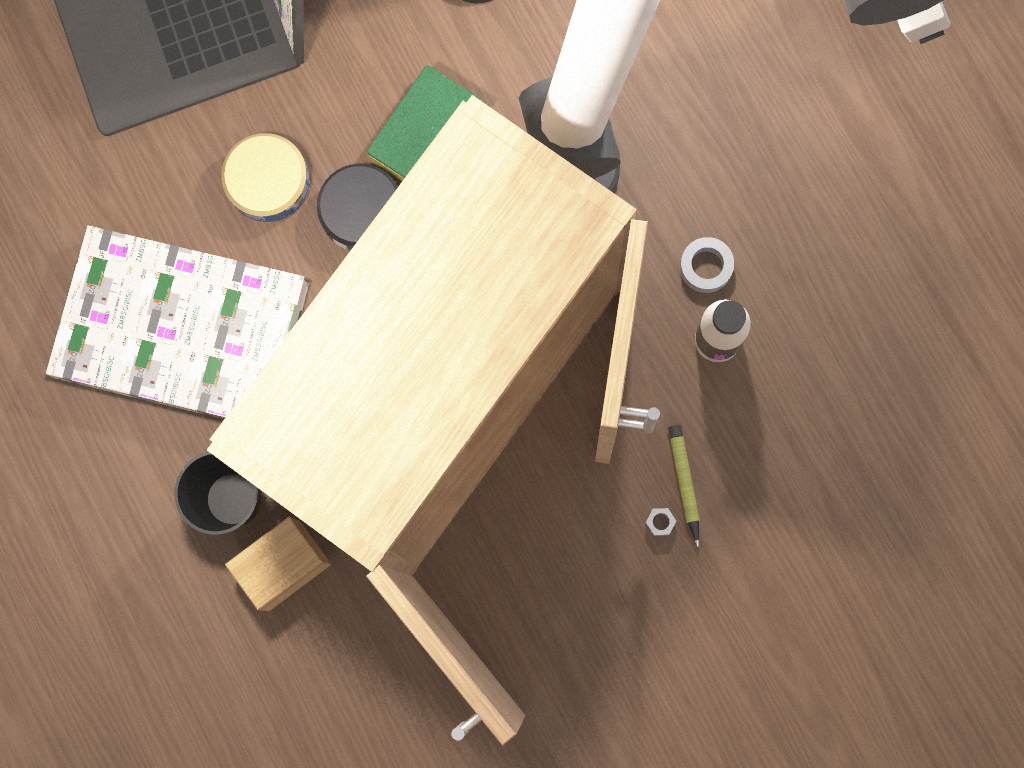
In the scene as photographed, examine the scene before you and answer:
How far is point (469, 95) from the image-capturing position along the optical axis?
1.73 meters

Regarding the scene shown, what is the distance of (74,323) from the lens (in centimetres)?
170.6

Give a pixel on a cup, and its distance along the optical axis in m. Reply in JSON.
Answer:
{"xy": [215, 496], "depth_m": 1.707}

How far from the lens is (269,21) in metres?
1.76

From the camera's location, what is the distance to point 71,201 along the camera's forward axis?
1.76 meters

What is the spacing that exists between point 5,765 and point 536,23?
2.974ft

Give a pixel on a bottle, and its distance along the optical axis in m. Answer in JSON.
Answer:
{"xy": [722, 330], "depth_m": 1.589}

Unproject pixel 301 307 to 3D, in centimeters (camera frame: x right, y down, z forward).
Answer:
(-21.1, -7.7, 173.4)

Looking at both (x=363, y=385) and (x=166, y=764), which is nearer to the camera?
(x=363, y=385)

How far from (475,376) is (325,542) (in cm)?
36.9

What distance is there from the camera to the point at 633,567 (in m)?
1.69

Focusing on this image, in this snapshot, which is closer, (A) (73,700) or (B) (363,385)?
(B) (363,385)

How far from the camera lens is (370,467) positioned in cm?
139.9

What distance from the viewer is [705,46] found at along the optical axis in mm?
1759

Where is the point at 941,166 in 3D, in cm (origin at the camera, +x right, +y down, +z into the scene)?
(43.1, -21.8, 173.4)

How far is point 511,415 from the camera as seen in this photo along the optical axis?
1696 millimetres

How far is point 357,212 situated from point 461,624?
0.42 metres

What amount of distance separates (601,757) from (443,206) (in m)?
0.58

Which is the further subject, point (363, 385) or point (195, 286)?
point (195, 286)
